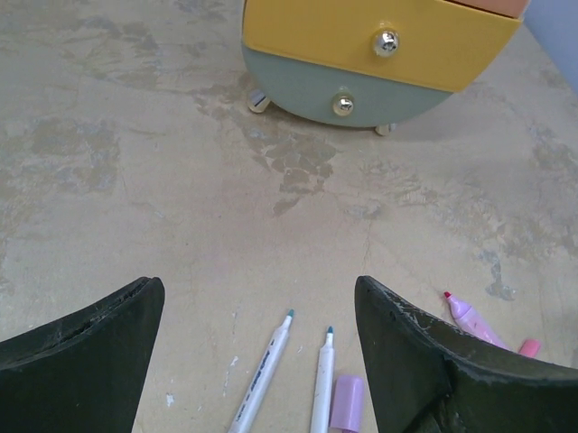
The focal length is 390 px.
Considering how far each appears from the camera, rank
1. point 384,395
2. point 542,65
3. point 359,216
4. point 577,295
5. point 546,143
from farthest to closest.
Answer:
1. point 542,65
2. point 546,143
3. point 577,295
4. point 359,216
5. point 384,395

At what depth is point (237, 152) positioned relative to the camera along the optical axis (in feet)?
1.295

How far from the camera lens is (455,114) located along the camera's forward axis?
0.531m

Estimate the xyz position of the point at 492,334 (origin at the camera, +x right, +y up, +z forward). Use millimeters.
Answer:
(194, -112, 372)

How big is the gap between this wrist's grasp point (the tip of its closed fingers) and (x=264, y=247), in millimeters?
207

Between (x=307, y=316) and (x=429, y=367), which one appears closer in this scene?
(x=429, y=367)

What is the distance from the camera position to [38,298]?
28.0 centimetres

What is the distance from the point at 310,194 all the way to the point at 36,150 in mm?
254

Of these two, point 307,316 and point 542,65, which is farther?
point 542,65

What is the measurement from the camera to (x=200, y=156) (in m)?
0.379

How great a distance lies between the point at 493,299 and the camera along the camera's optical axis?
1.326ft

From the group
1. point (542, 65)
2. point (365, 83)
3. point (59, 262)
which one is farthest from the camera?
point (542, 65)

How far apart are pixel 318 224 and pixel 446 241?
0.147 metres

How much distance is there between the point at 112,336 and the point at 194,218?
25.1 centimetres

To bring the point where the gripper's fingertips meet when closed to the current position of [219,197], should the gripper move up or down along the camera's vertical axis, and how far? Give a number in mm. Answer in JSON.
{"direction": "up", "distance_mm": 44}

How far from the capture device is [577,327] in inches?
16.51

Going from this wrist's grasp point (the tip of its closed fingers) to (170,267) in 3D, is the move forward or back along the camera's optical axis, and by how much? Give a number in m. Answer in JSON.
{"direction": "forward", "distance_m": 0.172}

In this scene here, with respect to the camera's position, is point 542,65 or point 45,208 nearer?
point 45,208

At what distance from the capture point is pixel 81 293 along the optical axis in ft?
0.953

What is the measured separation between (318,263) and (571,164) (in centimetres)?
43.2

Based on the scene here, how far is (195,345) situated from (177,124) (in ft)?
0.711

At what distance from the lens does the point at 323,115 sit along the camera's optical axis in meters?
0.409

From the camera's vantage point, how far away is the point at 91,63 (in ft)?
1.291

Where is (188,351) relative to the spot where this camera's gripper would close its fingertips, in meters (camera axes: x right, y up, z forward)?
(-0.066, -0.078, 0.147)

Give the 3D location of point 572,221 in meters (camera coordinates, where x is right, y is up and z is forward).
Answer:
(0.358, -0.006, 0.498)

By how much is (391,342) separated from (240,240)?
257mm

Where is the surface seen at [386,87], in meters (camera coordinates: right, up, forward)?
(0.094, 0.125, 0.378)
